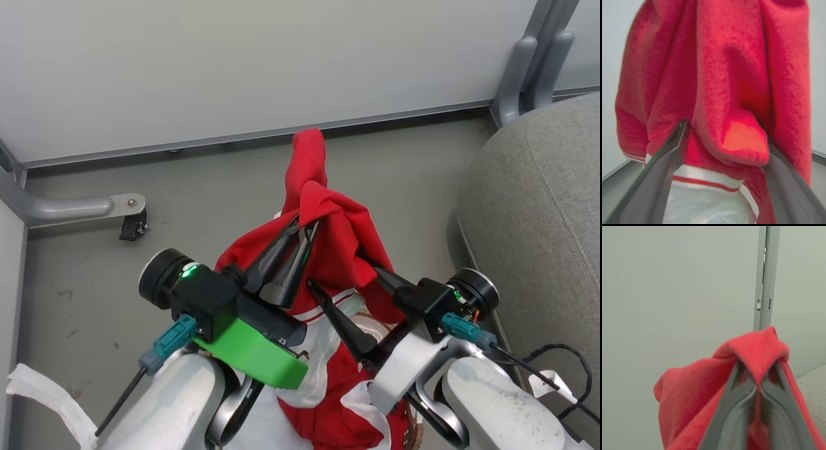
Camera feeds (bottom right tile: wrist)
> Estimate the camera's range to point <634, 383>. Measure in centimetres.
61 cm
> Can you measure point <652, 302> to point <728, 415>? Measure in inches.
21 in
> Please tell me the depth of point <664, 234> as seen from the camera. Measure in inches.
21 in
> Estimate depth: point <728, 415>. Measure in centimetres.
7 cm
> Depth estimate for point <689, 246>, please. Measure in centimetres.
58 cm
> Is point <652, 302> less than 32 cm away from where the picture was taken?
no
